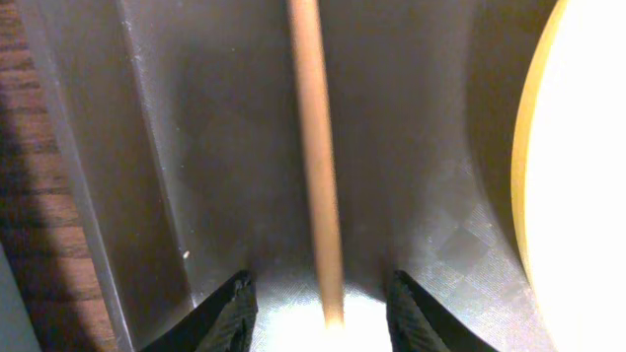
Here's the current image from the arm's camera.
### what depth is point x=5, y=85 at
about 8.2 cm

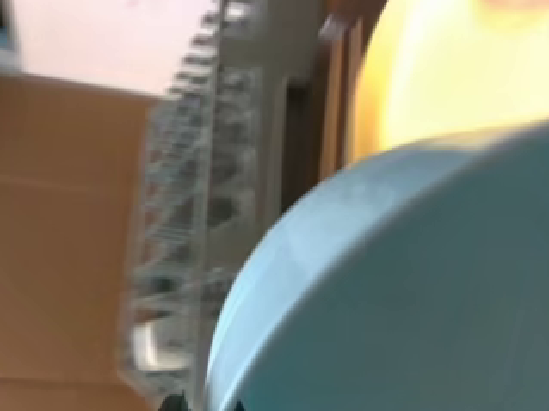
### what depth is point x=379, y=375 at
about 13.0 cm

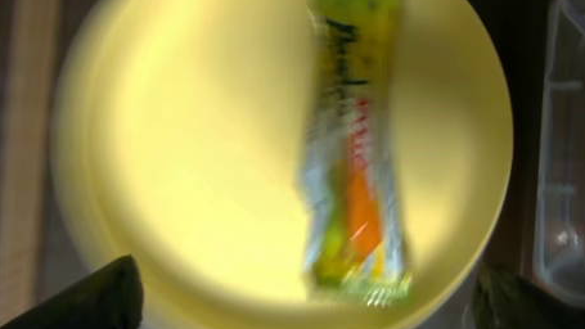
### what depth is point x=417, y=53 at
about 16.9 cm

